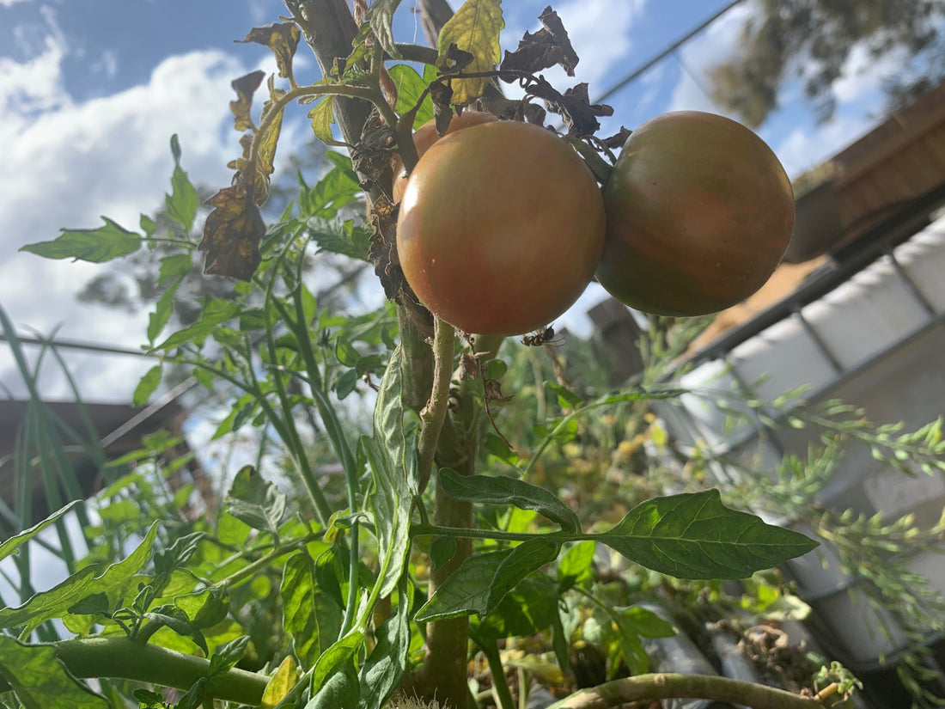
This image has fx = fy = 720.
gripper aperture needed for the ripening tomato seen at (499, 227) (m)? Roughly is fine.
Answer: 0.06 m
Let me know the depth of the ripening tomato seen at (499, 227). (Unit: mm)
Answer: 210 mm
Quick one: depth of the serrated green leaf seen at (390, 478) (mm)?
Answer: 261 mm
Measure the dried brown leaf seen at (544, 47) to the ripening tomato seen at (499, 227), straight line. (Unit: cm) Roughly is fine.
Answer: 8 cm
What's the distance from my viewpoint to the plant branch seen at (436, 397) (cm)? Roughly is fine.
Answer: 26 cm
